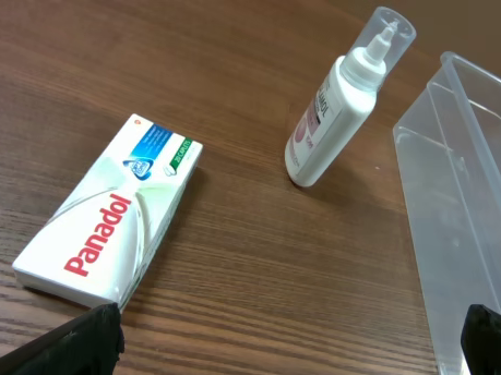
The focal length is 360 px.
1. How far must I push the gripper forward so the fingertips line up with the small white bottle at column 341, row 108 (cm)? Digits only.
16.7
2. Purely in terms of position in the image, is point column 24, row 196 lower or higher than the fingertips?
higher
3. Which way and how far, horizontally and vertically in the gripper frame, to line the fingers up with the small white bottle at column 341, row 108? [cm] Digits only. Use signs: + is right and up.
+3.1, +2.1
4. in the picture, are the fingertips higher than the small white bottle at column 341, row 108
no
